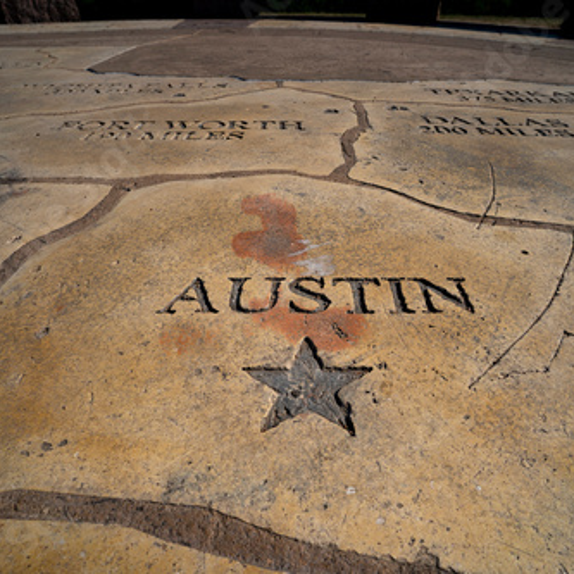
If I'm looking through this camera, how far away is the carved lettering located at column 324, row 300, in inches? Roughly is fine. 25 inches.
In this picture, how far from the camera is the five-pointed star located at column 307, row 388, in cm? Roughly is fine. 53 centimetres.
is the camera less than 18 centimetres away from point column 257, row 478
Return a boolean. False
